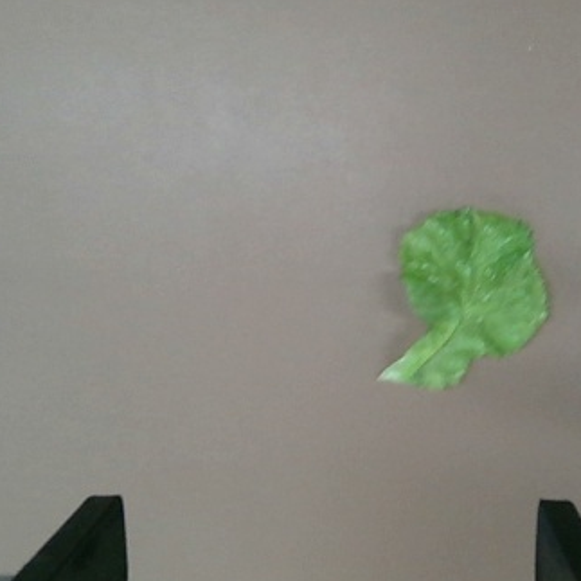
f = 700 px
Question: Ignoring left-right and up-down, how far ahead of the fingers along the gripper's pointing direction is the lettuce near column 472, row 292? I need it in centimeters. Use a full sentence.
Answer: Moving straight along its axis, the tool tip reaches the level of the lettuce near column 472, row 292 after 40.8 centimeters.

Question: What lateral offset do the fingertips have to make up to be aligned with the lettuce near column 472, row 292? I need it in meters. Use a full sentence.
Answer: In the left-right direction, the lettuce near column 472, row 292 is displaced from the claw by 0.089 meters to the right.

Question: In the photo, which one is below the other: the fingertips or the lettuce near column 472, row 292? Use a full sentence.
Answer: The fingertips appear below the lettuce near column 472, row 292 in the photo.

